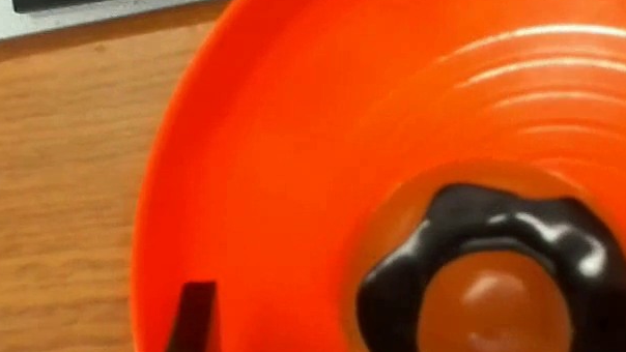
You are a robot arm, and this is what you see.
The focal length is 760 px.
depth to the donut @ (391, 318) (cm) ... 15.5
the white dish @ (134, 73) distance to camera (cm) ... Not in this picture.
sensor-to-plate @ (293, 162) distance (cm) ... 18.1
